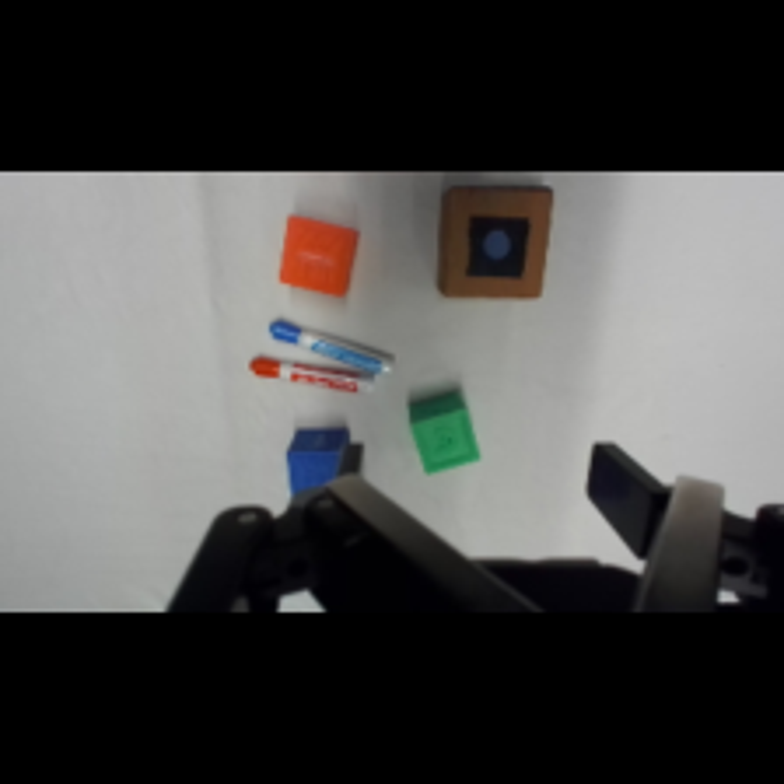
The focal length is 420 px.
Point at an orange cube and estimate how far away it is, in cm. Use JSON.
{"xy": [316, 257], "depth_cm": 35.4}
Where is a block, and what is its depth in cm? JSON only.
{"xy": [442, 425], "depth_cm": 40.9}
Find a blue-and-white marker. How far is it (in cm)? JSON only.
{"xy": [362, 358], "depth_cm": 42.3}
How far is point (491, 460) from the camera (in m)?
0.473
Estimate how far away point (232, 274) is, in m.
0.405
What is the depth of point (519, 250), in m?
0.367
